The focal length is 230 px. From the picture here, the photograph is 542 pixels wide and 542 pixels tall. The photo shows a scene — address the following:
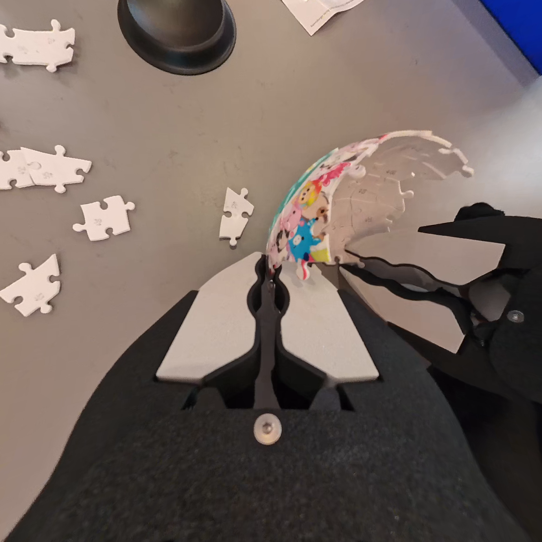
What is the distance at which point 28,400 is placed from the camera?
0.148 metres

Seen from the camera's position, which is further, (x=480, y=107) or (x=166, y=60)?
(x=480, y=107)

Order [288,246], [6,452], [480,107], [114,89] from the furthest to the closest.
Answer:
[480,107] → [114,89] → [6,452] → [288,246]

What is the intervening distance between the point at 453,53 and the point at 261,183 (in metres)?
0.258

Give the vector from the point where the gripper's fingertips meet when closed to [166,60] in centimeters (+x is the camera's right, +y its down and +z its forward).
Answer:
(-8.0, -15.5, 3.5)

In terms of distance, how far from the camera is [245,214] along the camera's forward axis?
0.185m

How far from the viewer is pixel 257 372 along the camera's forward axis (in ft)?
0.250

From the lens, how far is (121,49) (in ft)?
0.583

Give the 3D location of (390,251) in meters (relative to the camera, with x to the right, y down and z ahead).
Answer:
(0.081, -0.013, 0.154)

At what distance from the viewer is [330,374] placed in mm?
64

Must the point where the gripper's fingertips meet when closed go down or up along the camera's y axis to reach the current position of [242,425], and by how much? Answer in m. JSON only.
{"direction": "down", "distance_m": 0.043}

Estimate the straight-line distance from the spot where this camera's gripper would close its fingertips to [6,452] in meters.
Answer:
0.207

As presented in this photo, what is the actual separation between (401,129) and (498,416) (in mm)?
274

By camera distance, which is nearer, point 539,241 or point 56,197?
point 539,241

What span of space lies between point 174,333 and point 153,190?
14.1 cm

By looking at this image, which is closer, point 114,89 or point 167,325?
point 167,325

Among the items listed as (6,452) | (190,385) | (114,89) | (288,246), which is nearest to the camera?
(190,385)

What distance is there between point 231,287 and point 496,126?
33.5 cm

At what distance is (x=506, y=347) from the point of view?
0.371 ft

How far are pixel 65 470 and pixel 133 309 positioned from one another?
13.2 cm

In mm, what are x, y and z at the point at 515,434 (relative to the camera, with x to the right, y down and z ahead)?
(203, 136, 189)

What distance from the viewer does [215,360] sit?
6.7 cm

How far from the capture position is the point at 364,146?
9.4cm

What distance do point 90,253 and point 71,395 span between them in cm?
9.6

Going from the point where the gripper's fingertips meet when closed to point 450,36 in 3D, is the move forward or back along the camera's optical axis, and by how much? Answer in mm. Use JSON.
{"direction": "forward", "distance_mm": 96}

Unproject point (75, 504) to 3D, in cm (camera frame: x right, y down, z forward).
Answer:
(-3.4, 4.0, 3.9)

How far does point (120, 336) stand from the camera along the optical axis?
6.36 inches
